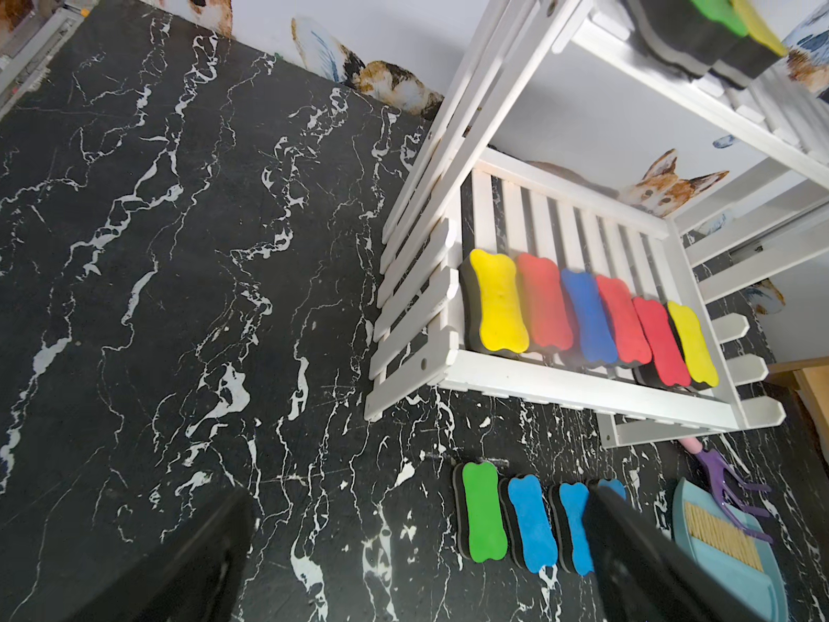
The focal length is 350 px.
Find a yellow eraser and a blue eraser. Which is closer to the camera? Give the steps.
Yellow eraser: pixel (701, 369), depth ≈ 28.9 cm
Blue eraser: pixel (596, 343), depth ≈ 25.2 cm
Comparison: 25.2 < 28.9
Answer: blue eraser
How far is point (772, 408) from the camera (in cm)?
27.9
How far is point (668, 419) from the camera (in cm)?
26.8
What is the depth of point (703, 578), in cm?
6.1
